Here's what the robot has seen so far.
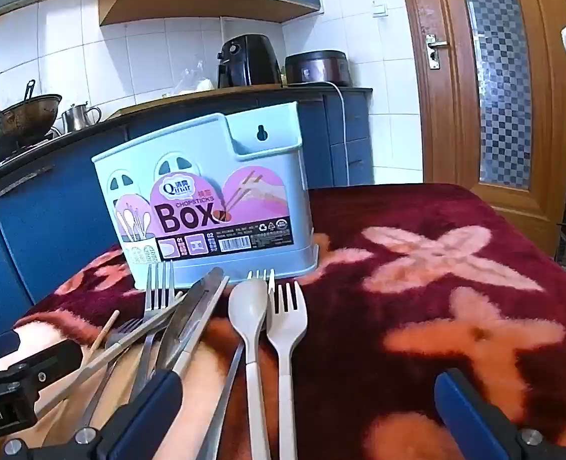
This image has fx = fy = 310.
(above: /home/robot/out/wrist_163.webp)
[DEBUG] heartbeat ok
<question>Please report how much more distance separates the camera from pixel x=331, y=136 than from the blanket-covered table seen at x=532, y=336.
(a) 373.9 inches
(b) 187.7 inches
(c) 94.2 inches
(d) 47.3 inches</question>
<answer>d</answer>
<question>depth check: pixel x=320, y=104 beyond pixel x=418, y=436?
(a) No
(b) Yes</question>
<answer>b</answer>
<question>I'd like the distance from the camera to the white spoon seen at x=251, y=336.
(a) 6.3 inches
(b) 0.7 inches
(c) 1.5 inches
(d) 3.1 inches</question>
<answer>a</answer>
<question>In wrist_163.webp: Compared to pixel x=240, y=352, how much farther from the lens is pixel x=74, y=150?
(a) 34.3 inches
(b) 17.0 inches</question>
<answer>b</answer>
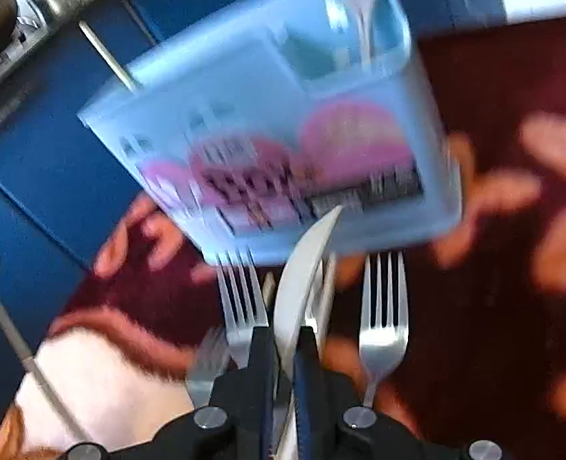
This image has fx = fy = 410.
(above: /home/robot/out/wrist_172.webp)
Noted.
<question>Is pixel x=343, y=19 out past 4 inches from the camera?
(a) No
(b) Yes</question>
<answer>b</answer>
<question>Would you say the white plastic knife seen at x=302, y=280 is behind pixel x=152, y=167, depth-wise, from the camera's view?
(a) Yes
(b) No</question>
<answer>b</answer>
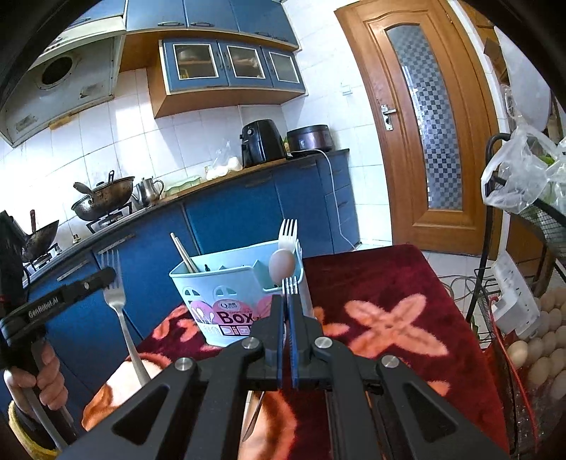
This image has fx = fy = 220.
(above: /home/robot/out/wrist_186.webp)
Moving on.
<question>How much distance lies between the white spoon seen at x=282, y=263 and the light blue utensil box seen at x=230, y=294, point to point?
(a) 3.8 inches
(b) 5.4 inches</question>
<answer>a</answer>
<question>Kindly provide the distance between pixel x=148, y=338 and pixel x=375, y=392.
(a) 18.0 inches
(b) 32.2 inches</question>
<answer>a</answer>
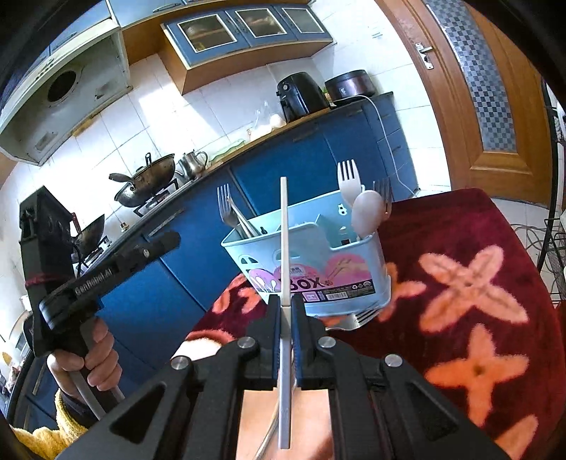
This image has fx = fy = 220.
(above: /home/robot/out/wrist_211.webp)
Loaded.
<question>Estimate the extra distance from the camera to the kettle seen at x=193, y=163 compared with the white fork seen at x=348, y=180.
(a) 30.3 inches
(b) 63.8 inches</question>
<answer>a</answer>
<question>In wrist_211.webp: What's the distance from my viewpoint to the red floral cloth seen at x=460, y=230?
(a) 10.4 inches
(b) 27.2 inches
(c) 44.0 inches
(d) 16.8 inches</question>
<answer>a</answer>
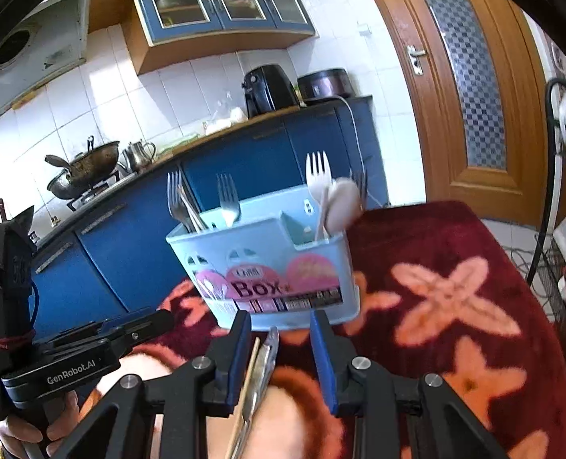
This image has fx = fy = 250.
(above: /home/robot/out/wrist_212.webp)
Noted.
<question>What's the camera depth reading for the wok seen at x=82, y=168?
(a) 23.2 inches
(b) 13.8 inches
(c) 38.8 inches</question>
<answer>a</answer>
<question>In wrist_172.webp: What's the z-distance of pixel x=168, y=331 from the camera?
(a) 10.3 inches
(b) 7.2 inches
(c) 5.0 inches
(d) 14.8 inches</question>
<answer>a</answer>
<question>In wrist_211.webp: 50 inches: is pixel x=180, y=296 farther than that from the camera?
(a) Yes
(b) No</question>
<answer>b</answer>
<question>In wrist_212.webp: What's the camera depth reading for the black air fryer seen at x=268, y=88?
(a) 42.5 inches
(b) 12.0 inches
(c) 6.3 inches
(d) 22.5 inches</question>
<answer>a</answer>
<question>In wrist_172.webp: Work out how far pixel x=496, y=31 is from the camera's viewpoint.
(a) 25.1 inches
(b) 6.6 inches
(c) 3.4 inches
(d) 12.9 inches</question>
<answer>d</answer>
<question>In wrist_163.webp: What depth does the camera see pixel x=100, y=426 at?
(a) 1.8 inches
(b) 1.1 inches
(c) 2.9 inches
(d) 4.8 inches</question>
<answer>d</answer>
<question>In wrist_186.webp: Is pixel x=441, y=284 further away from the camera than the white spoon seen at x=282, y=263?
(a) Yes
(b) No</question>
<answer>a</answer>
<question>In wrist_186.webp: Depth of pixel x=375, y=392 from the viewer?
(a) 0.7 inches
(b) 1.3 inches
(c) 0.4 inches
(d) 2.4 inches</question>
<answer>d</answer>
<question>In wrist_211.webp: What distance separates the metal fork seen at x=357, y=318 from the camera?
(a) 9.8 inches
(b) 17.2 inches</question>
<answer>a</answer>
